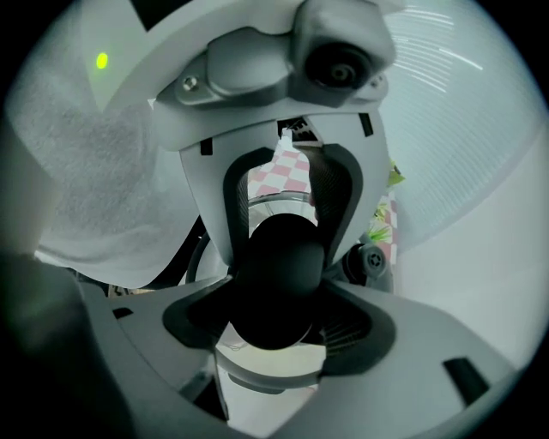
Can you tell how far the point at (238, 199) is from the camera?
0.09 m.
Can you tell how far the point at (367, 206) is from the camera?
0.08 m.
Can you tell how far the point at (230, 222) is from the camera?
0.09 m.
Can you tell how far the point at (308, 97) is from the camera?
0.05 m.
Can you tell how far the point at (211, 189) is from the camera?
0.07 m.
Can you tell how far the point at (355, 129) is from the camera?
0.06 m.
